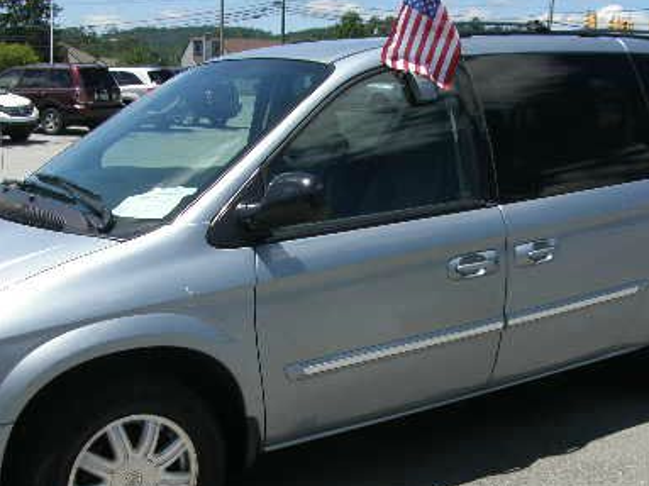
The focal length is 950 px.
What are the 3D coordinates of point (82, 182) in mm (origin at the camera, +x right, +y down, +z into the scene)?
(-1003, -252, 3920)

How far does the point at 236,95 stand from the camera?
404 centimetres

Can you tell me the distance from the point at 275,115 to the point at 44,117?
23393 mm

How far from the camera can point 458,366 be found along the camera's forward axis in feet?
13.0

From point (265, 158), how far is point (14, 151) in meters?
18.5

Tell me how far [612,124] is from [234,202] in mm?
2095

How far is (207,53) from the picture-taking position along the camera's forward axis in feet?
145

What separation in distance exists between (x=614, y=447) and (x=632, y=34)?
2.11 metres

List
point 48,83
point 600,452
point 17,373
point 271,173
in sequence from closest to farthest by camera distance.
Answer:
point 17,373 → point 271,173 → point 600,452 → point 48,83

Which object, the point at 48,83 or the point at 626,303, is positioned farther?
the point at 48,83

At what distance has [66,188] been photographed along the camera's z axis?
152 inches

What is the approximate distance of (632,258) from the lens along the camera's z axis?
4480 millimetres

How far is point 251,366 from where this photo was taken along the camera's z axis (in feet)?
11.0

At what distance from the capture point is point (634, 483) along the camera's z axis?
13.2 ft

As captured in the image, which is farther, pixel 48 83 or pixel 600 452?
pixel 48 83

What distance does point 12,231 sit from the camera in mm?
3494

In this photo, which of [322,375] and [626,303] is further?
[626,303]

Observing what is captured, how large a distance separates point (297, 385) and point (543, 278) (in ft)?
4.16

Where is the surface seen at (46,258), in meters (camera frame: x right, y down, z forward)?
(-0.93, 0.05, 3.16)

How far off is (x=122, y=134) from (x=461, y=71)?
4.95ft

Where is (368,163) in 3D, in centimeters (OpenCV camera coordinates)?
(17, -31, 372)

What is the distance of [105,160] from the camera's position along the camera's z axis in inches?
160

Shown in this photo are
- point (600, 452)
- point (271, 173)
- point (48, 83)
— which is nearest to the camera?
point (271, 173)
